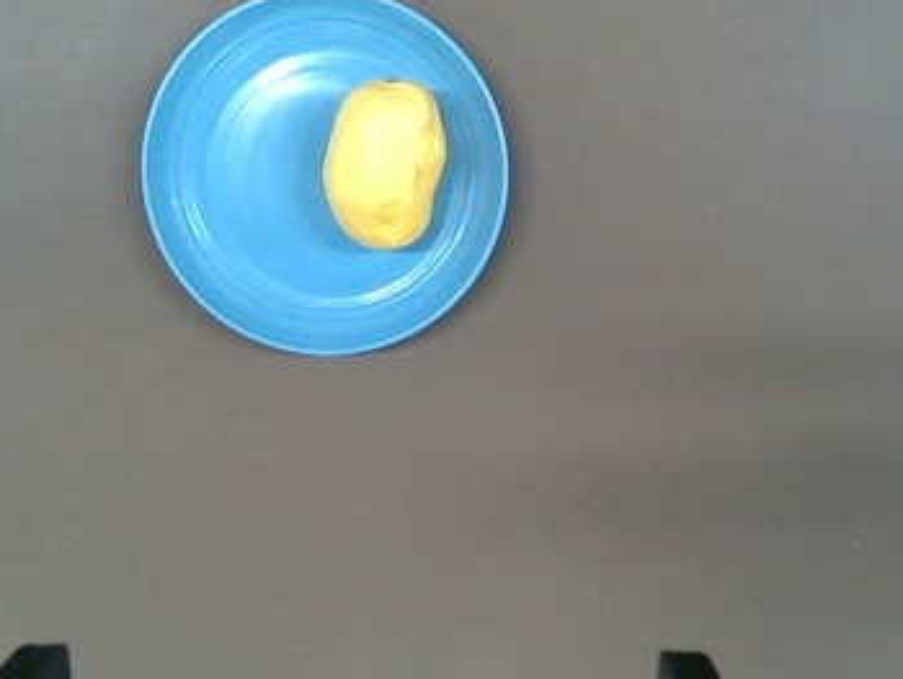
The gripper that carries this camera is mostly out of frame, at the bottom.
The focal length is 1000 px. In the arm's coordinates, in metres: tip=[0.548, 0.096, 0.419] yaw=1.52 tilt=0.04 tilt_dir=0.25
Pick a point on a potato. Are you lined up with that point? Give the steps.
Potato: at (385, 163)
Spot straight below the gripper: (404, 304)
Error right in the image ≈ -0.008 m
Error up in the image ≈ 0.079 m
Image right, in the arm's axes = (cos(yaw), sin(yaw)) = (cos(1.52), sin(1.52)) = (0.051, 0.999)
Image up, in the arm's axes = (-sin(yaw), cos(yaw)) = (-0.999, 0.051)
Move = error right × image right + error up × image up = -0.008 × (0.051, 0.999) + 0.079 × (-0.999, 0.051) = (-0.079, -0.004) m
Goal = tip + move = (0.548, 0.096) + (-0.079, -0.004) = (0.469, 0.092) m
Distance to move = √((-0.079)² + (-0.004)²) = 0.079 m
Lined up (within 0.02 m)? 0.079 ≥ 0.02, so no
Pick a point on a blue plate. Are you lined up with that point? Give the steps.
Blue plate: at (241, 120)
Spot straight below the gripper: (404, 304)
Error right in the image ≈ -0.088 m
Error up in the image ≈ 0.103 m
Image right, in the arm's axes = (cos(yaw), sin(yaw)) = (cos(1.52), sin(1.52)) = (0.051, 0.999)
Image up, in the arm's axes = (-sin(yaw), cos(yaw)) = (-0.999, 0.051)
Move = error right × image right + error up × image up = -0.088 × (0.051, 0.999) + 0.103 × (-0.999, 0.051) = (-0.107, -0.083) m
Goal = tip + move = (0.548, 0.096) + (-0.107, -0.083) = (0.441, 0.013) m
Distance to move = √((-0.107)² + (-0.083)²) = 0.135 m
Lined up (within 0.02 m)? 0.135 ≥ 0.02, so no
